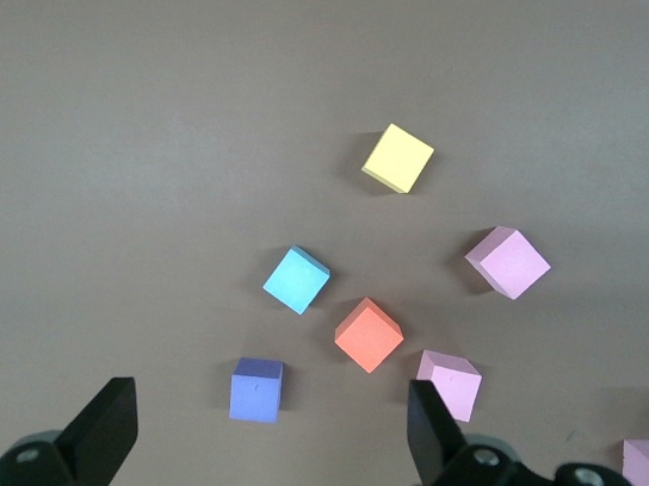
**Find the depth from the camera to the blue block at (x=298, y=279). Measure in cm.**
57.1 centimetres

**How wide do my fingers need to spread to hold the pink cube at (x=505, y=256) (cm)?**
7.7 centimetres

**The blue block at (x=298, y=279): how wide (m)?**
0.057 metres

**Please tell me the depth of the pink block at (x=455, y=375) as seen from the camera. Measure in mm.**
569 millimetres

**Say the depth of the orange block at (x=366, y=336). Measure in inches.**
22.5 inches

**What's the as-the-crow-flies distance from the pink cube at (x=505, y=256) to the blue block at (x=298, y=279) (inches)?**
9.9 inches

